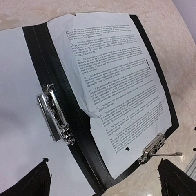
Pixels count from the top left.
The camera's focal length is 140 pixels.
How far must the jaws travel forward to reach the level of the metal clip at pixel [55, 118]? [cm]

10.1 centimetres.

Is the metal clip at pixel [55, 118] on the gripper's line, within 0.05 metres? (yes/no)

No.

